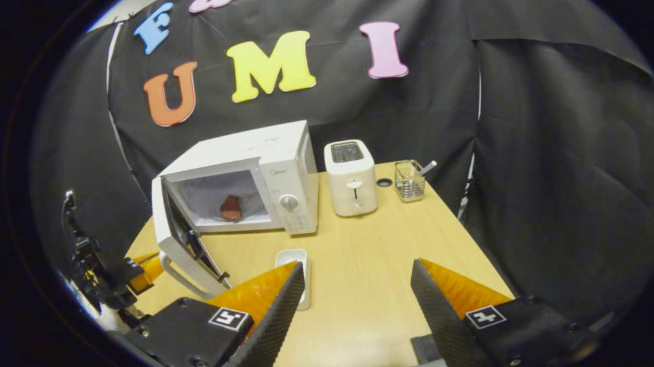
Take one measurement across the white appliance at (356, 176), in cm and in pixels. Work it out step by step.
Physical size ≈ 11.5 cm
Endpoints: (329, 181), (374, 173)
Size in pixels = √((374 − 329)² + (181 − 173)²) = 46 px
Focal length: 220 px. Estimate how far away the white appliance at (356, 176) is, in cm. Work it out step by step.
Depth = focal length × physical size / size in pixels = 220 × 11.5 / 46 = 55.0 cm
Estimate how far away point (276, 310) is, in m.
0.08
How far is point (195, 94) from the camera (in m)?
0.69
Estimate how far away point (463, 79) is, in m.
0.76
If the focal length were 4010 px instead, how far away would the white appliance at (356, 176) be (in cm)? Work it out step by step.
Depth = focal length × physical size / size in pixels = 4010 × 11.5 / 46 = 1002.5 cm
